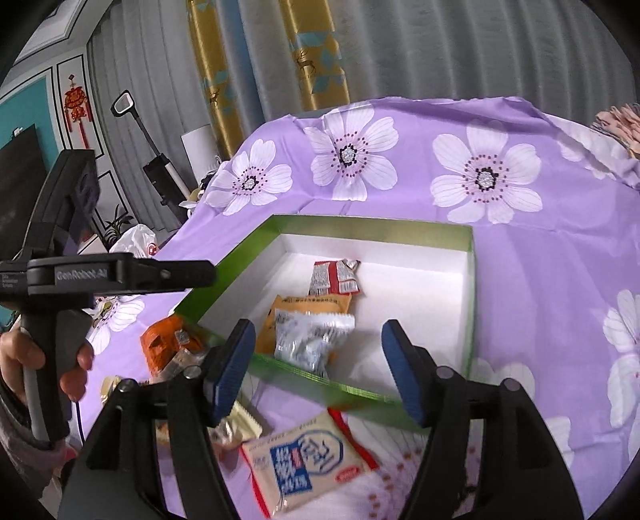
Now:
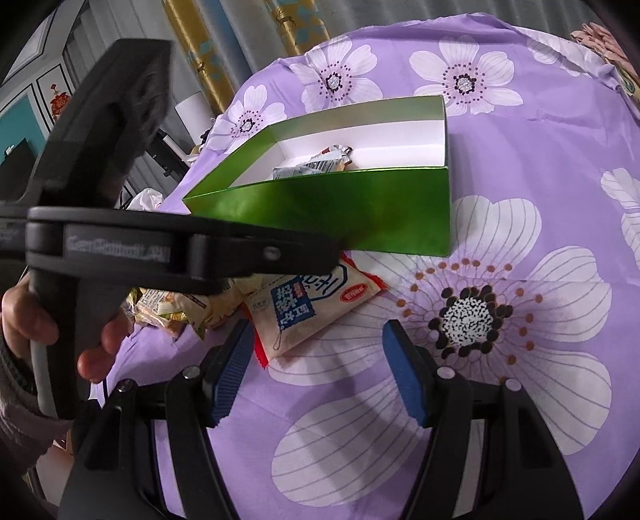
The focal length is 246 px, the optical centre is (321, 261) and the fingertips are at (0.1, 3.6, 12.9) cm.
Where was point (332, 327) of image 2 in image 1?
[325, 494]
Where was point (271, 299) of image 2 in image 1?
[270, 459]
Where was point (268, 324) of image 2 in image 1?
[268, 484]
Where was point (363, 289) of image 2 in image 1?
[356, 472]
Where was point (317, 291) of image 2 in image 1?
[314, 465]
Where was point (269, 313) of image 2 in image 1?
[269, 474]
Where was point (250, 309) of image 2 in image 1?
[249, 461]
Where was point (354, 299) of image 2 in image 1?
[347, 480]
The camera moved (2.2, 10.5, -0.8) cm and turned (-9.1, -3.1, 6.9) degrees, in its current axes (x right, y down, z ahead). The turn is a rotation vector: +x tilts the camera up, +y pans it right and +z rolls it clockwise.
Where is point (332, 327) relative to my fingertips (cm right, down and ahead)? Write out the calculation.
Same point in image 1: (325, 494)
Lens distortion: too large to triangulate
Depth by eye ≈ 15.4 cm
Right of the camera = (x - centre x) · depth / focal length = (332 - 321) · 15.4 / 246 = 0.7 cm
Down from the camera = (y - centre y) · depth / focal length = (327 - 261) · 15.4 / 246 = 4.1 cm
From the fingertips = (right, down, depth) - fingertips = (0.7, 4.1, 15.4) - (0.1, 3.6, 12.9) = (0.6, 0.5, 2.5) cm
Is that point where the fingertips would close? no
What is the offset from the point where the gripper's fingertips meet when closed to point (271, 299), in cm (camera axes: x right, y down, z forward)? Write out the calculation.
Same point in image 1: (270, 459)
Lens distortion: too large to triangulate
Depth by eye ≈ 17.3 cm
Right of the camera = (x - centre x) · depth / focal length = (271 - 321) · 17.3 / 246 = -3.5 cm
Down from the camera = (y - centre y) · depth / focal length = (299 - 261) · 17.3 / 246 = 2.7 cm
From the fingertips = (right, down, depth) - fingertips = (-3.5, 2.7, 17.3) - (0.1, 3.6, 12.9) = (-3.6, -0.9, 4.4) cm
Is that point where the fingertips would close? no
